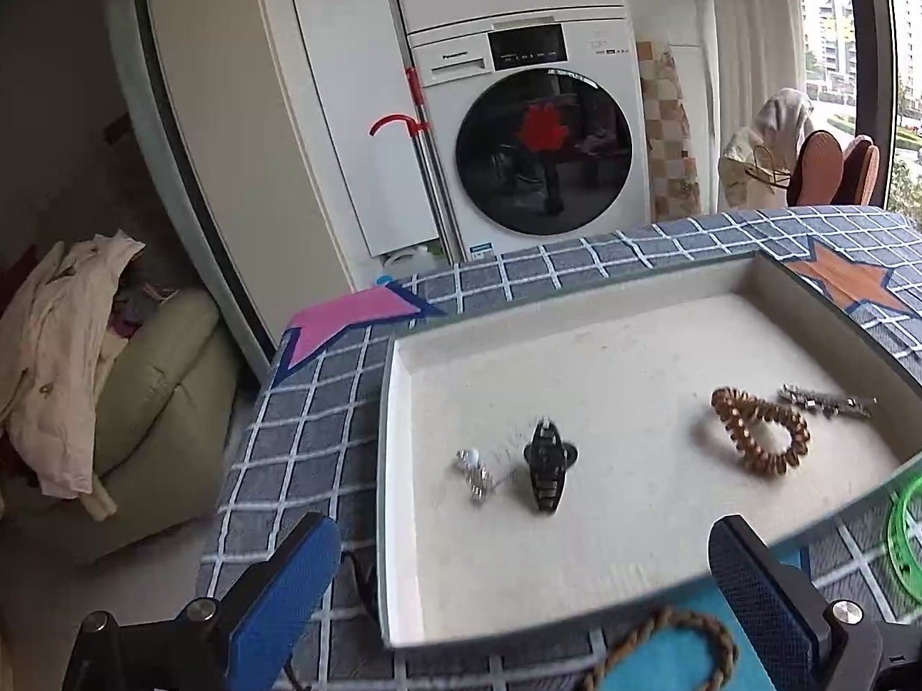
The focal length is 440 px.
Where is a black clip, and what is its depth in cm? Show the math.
Pixel: (548, 466)
Edges: (523, 457), (565, 473)
Size in pixels = sqrt((565 - 523)^2 + (473 - 457)^2) = 45 px
Actual size: about 2.1 cm
Distance = focal length * actual size / size in pixels = 440 * 2.1 / 45 = 20.5 cm
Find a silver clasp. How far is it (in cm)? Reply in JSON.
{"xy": [828, 402], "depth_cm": 21.3}
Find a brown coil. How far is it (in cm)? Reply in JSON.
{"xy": [760, 434], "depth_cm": 21.4}
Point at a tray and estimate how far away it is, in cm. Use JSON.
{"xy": [403, 416], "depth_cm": 26.3}
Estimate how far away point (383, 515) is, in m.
0.185
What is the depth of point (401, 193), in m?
1.109
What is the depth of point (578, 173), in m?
1.124
